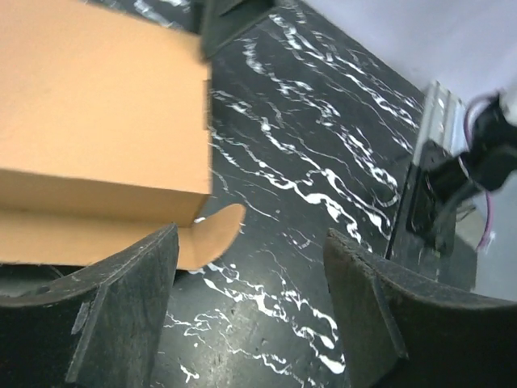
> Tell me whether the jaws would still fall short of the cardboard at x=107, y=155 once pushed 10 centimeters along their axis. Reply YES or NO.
NO
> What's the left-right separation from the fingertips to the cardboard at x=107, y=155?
It's 10.0 centimeters to the left.
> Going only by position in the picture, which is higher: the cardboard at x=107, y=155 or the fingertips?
The cardboard at x=107, y=155 is higher in the picture.
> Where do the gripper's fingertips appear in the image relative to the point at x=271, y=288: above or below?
The gripper's fingertips appear above the point at x=271, y=288 in the image.
